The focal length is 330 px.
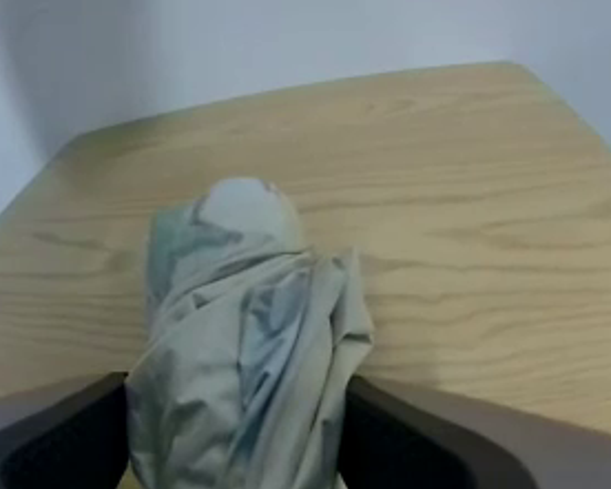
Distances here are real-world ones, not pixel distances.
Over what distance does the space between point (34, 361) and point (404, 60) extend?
0.416 m

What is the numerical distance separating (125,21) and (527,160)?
15.94 inches

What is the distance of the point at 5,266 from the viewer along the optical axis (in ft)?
0.736

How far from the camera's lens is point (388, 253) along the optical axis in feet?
0.580

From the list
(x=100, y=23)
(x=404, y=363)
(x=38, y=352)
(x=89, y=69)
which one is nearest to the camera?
(x=404, y=363)

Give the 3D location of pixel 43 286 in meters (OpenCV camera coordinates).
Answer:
(-0.194, 0.036, 0.200)

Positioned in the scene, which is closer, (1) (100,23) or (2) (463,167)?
(2) (463,167)

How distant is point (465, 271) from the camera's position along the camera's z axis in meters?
0.161

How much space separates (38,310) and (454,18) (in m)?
0.447

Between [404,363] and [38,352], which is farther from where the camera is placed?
[38,352]

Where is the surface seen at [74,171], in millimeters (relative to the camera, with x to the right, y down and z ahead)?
(-272, -85, 326)

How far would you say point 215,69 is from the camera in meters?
0.337

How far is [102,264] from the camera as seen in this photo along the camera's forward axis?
0.207m

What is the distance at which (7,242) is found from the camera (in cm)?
25.1

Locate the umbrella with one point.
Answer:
(240,366)

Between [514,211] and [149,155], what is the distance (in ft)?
1.031

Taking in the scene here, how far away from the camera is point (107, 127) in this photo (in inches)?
15.45

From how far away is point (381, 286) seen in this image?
165 mm
